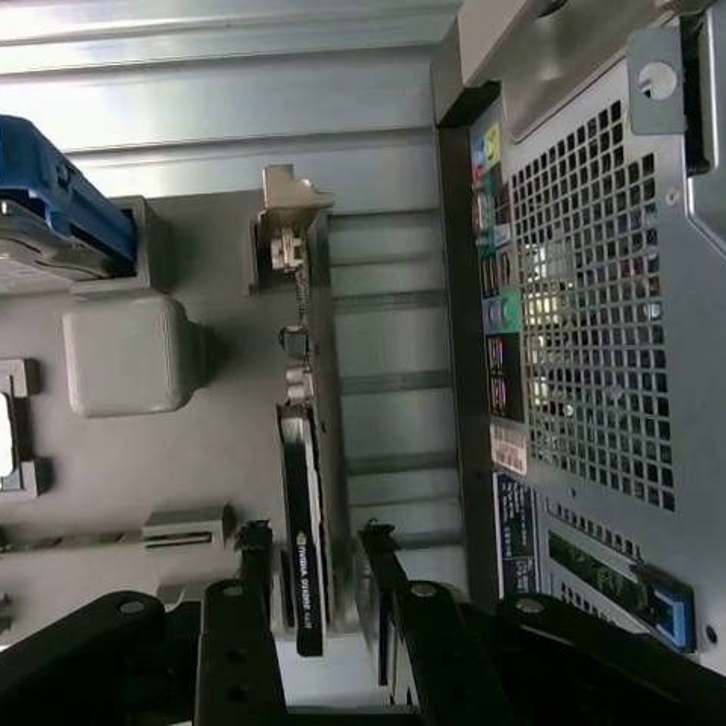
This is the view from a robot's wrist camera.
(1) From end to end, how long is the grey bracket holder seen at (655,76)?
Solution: roughly 2.4 centimetres
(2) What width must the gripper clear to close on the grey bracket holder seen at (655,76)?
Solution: roughly 1.3 centimetres
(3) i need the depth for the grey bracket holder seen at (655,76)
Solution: roughly 13.7 centimetres
